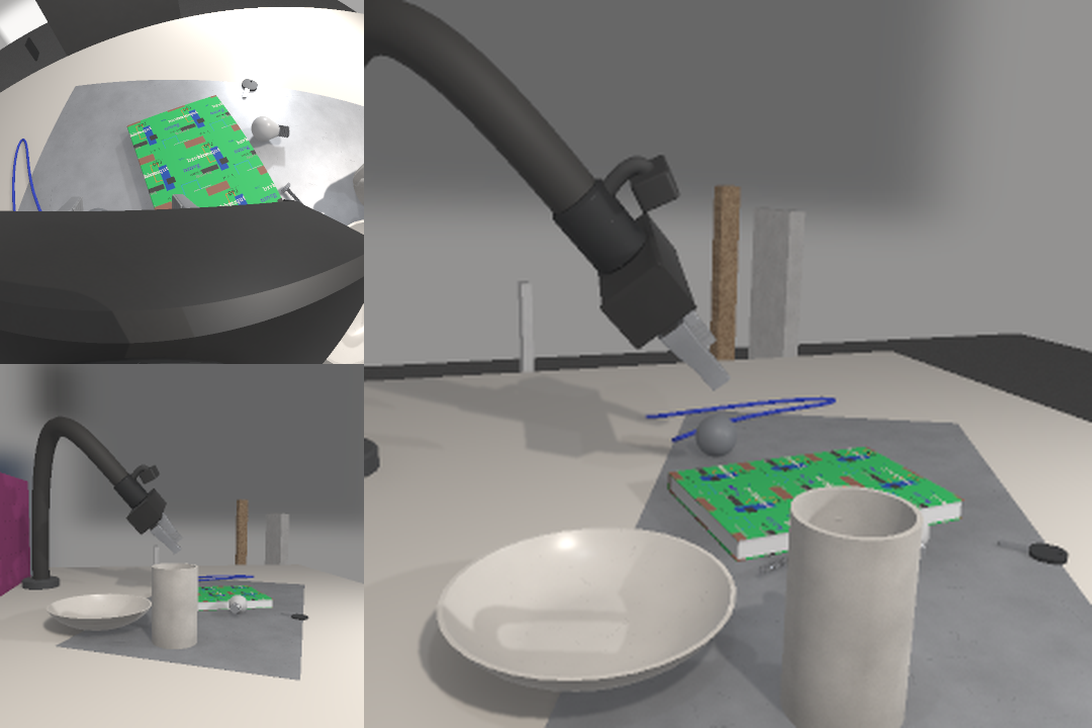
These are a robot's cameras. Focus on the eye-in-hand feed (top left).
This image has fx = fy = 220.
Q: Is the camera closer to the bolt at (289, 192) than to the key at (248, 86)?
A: Yes
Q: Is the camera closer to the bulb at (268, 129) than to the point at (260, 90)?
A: Yes
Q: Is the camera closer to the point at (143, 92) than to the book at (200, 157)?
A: No
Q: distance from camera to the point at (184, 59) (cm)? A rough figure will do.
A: 40 centimetres
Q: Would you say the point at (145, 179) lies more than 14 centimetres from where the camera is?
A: Yes
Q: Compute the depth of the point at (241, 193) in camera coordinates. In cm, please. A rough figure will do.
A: 25 centimetres
